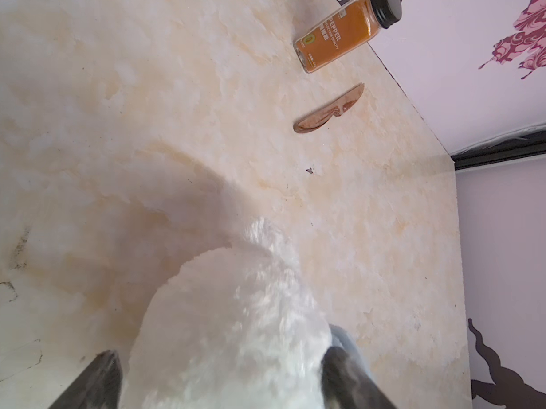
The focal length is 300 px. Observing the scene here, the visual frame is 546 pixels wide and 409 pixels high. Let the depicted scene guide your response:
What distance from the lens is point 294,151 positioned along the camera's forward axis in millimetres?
347

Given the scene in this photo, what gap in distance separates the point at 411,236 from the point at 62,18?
22.25 inches

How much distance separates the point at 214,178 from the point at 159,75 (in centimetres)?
9.0

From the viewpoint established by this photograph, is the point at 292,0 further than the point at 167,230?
Yes

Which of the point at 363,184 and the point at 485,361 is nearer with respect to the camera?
the point at 363,184

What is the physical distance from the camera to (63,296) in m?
0.16

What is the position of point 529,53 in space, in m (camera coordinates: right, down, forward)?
(0.460, -0.260, 0.637)

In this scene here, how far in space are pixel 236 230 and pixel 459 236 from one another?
0.69 m

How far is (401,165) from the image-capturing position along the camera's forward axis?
0.58 metres

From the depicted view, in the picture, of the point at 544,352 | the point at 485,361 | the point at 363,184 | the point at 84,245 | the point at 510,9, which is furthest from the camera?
the point at 485,361

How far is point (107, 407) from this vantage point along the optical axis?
0.260 ft

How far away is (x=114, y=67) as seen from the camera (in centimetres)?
19.7

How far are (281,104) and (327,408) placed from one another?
11.54 inches

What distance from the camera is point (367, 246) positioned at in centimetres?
44.5

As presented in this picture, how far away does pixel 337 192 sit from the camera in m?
0.40

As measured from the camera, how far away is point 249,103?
0.30 meters

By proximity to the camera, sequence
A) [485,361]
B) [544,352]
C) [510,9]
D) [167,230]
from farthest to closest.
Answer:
[485,361] > [544,352] > [510,9] > [167,230]

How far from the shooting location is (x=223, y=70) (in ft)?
0.92

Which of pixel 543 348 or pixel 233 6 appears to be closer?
pixel 233 6

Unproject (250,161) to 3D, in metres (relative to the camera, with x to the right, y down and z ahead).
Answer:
(-0.024, -0.040, 0.290)

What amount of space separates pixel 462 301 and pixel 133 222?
2.451ft

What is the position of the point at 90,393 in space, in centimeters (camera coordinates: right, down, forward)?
(-4.6, 4.5, 6.9)

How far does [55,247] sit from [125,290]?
0.167 ft
